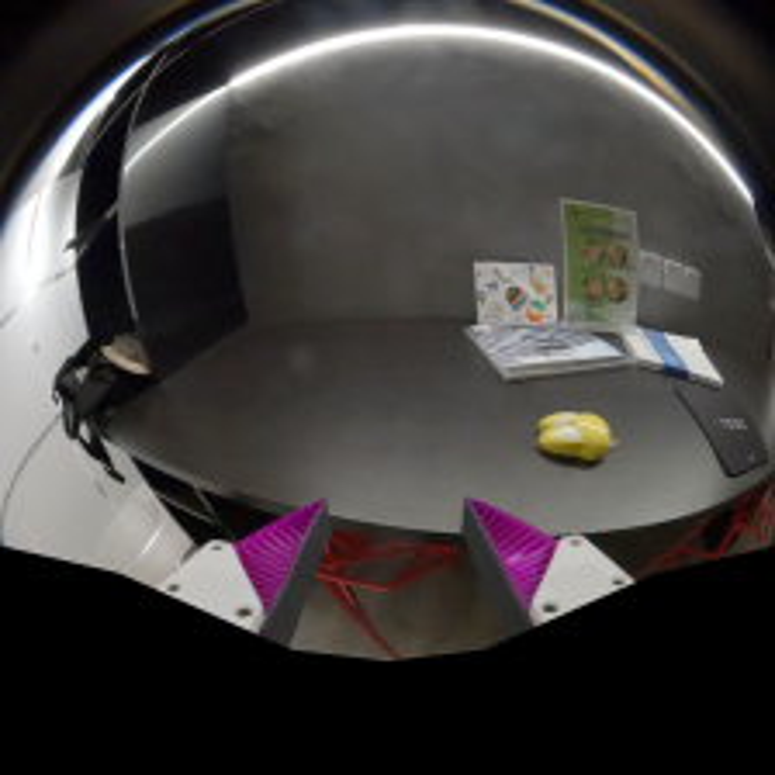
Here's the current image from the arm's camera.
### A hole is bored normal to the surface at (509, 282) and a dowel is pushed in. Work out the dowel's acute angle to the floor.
~16°

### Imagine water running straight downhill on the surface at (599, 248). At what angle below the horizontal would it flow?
~89°

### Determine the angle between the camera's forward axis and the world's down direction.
~60°

